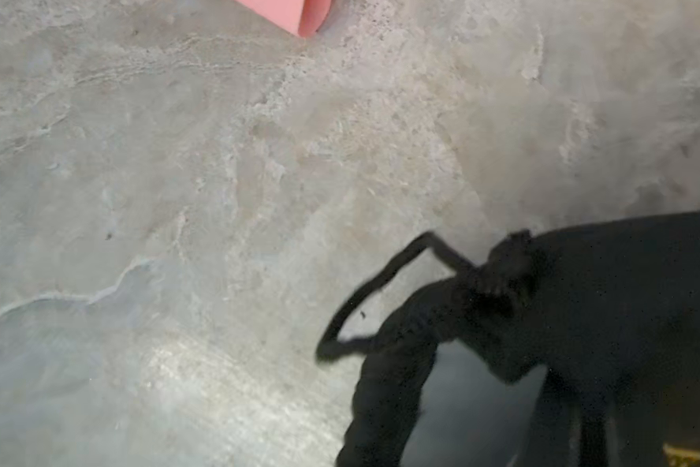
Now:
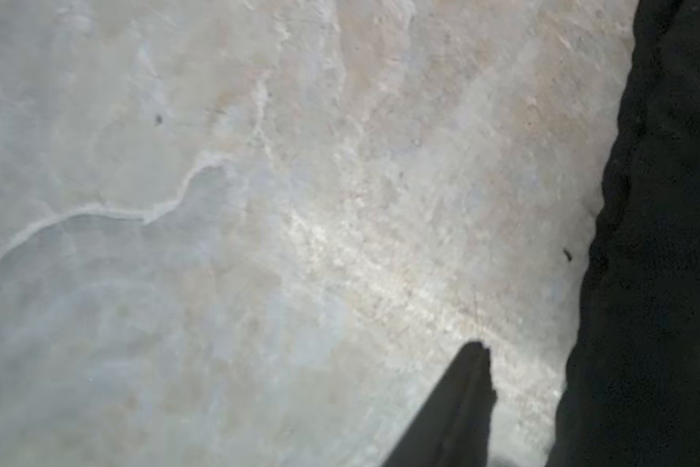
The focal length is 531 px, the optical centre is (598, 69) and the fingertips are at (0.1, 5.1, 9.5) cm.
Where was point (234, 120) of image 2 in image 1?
[161, 236]
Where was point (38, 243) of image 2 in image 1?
[6, 319]
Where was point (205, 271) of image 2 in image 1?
[127, 333]
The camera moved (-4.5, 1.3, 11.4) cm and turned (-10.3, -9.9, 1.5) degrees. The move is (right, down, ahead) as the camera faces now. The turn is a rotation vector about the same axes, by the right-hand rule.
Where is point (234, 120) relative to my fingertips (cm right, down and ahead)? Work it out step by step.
Match in image 1: (161, 236)
Lens distortion: small
Corrected for the turn = (161, 236) rotated by (10.3, 9.9, -1.5) degrees = (312, 132)
Shift in x = 312 - 234 = 78 px
Pixels from centre = 312 - 598 = -286 px
Depth = (focal length * move right - pixels from centre * move ahead) / shift = (531 * (-4.5) - (-286) * 11.4) / 78 = (-2389.5 - (-3260.4)) / 78 = 870.9 / 78 = 11.2 cm
Right of the camera = (x - centre x) * depth / focal length = (234 - 598) * 11.2 / 531 = -7.7 cm
Down from the camera = (y - centre y) * depth / focal length = (120 - 69) * 11.2 / 531 = 1.1 cm
From the fingertips = (right, down, depth) - fingertips = (-7.7, 1.1, 11.2) - (0.1, 5.1, 9.5) = (-7.8, -4.0, 1.7) cm
Between the fingers? no
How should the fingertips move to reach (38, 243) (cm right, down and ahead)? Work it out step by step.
Match in image 1: (6, 319)
Lens distortion: small
Corrected for the turn = (6, 319) rotated by (10.3, 9.9, -1.5) degrees = (210, 195)
Shift in x = 210 - 38 = 172 px
Pixels from centre = 210 - 598 = -388 px
Depth = (focal length * move right - pixels from centre * move ahead) / shift = (531 * (-4.5) - (-388) * 11.4) / 172 = (-2389.5 - (-4423.2)) / 172 = 2033.7 / 172 = 11.8 cm
Right of the camera ~ -12.5 cm
Down from the camera ~ 3.6 cm
From the fingertips = (right, down, depth) - fingertips = (-12.5, 3.6, 11.8) - (0.1, 5.1, 9.5) = (-12.6, -1.5, 2.3) cm
Between the fingers? no
